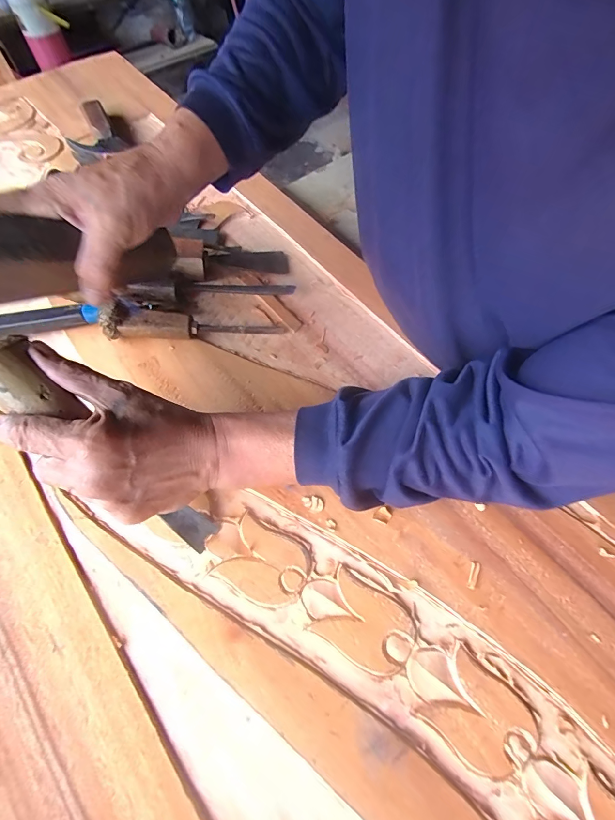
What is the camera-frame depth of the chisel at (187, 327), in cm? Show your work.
Edges: (101, 330), (287, 328)
Actual size across the view ≈ 19.4 cm
Size in the image = √((287 − 101)² + (330 − 328)²) = 186 px
Focal length ≈ 380 px
Distance from the camera = focal length × actual size / size in the image = 380 × 19.4 / 186 = 39.6 cm
